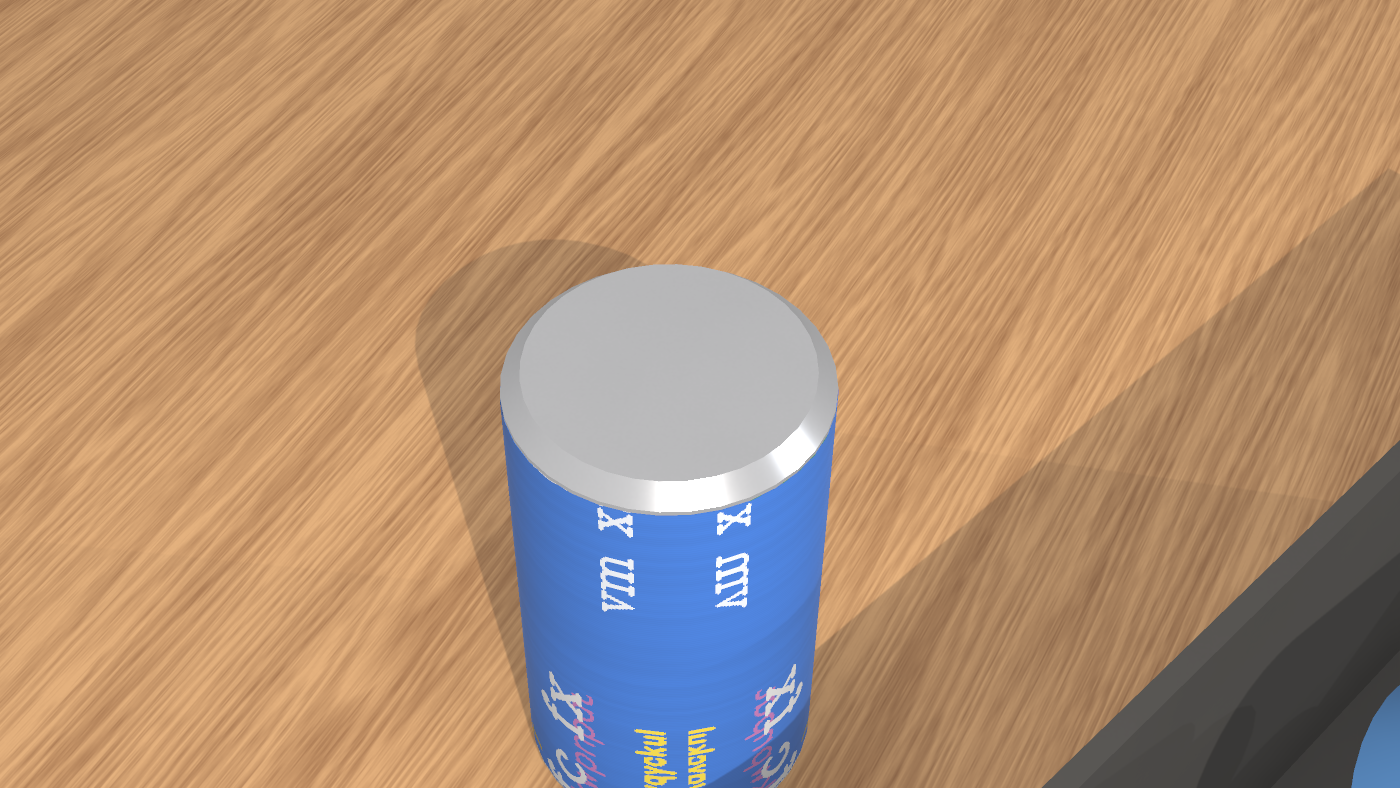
### Could you estimate how far the can near (669, 525) is from the camera?
(A) 35.6 cm (B) 18.1 cm
A

### How far is the surface at (1377, 538) to the can near (669, 525)?
(A) 14.1 cm (B) 20.3 cm
A

### How far off is the surface at (1011, 372) from whoever took this picture?
(A) 29.1 cm (B) 54.1 cm
B

### what's the gap in depth from the surface at (1377, 538) to the surface at (1036, 710)
(A) 19.5 cm (B) 13.0 cm (C) 5.7 cm (D) 8.6 cm
D

### the depth at the surface at (526, 577)?
(A) 183.8 cm (B) 85.4 cm (C) 18.4 cm (D) 39.7 cm
D

### What distance separates the surface at (526, 577) from the surface at (628, 358)?
(A) 9.5 cm (B) 5.5 cm
B

### I want to know how far the surface at (46, 518) is from the camera.
(A) 146.4 cm (B) 50.2 cm (C) 85.7 cm
B

